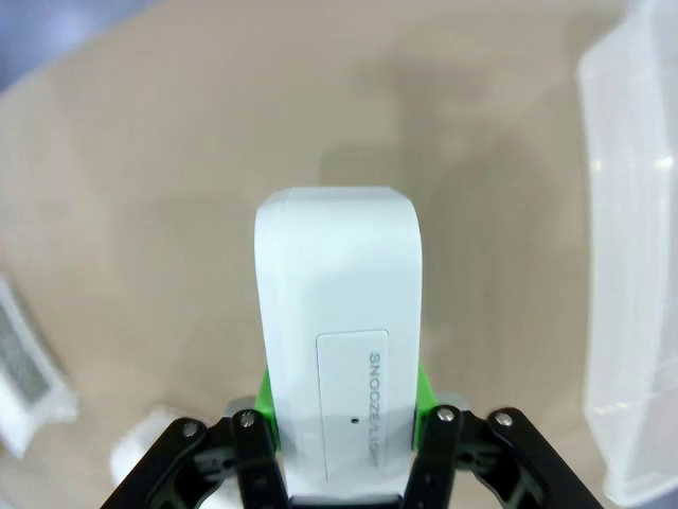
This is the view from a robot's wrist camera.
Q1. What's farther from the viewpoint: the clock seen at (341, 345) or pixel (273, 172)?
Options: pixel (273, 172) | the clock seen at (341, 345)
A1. pixel (273, 172)

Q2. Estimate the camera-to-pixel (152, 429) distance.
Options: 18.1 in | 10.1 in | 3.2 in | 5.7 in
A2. 10.1 in

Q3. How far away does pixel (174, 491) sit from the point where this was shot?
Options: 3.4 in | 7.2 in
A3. 3.4 in

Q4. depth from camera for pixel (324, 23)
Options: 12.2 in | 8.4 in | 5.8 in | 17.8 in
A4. 8.4 in

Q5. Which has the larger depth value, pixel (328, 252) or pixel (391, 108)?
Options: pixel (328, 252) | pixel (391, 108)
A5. pixel (391, 108)

